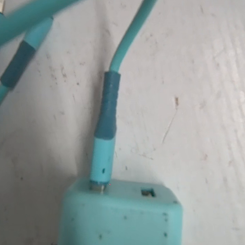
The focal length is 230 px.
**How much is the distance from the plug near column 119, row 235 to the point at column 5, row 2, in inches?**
That's roughly 4.0 in.

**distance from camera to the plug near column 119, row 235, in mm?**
It's 72 mm away.

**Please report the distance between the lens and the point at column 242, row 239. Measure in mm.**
Maybe 95 mm.

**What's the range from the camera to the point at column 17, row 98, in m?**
Maybe 0.101 m.

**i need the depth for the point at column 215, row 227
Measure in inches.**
Its depth is about 3.8 in.

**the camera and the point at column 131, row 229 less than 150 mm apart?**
Yes

